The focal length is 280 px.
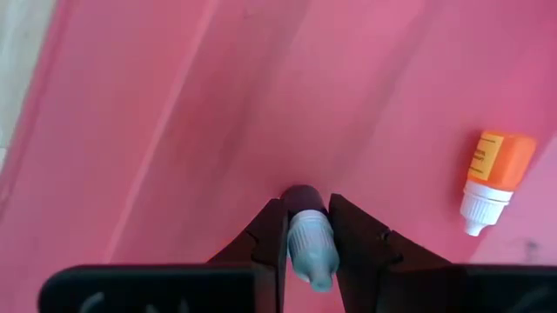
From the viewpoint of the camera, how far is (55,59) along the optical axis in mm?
82

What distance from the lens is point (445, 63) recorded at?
0.102m

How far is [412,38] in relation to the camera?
0.320 ft

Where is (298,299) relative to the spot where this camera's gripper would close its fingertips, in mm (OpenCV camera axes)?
(-2, 44, 14)

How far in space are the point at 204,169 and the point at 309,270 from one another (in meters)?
0.049

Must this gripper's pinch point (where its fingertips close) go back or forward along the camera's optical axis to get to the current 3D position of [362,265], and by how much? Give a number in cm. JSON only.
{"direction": "back", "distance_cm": 4.1}

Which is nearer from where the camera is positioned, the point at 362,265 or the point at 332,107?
the point at 362,265

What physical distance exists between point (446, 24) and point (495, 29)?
0.020 meters

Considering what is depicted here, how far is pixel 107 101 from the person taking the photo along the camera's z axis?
0.087 metres

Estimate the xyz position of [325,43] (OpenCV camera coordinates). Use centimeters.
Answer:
(1.5, -3.8, 9.3)

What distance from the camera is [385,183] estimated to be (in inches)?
4.44

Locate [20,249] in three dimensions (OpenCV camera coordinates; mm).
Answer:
(-89, 31, 96)

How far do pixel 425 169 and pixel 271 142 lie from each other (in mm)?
65

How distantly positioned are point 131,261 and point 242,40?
0.090 meters

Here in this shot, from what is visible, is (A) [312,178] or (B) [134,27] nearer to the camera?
(B) [134,27]

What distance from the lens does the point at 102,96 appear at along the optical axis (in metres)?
0.086

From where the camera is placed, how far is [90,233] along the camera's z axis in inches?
3.87

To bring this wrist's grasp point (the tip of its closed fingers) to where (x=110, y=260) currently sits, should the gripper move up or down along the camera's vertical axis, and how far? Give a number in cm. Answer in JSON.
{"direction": "down", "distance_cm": 1.9}

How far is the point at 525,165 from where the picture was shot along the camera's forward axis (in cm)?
10.4

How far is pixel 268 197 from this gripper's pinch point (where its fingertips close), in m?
0.015

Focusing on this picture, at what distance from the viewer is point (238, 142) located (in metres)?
0.098

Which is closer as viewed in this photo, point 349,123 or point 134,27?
point 134,27

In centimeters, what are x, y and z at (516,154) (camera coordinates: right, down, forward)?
(8.7, -0.1, 10.2)

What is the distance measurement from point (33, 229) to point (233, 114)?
78 mm

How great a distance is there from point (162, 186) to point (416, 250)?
8.0cm
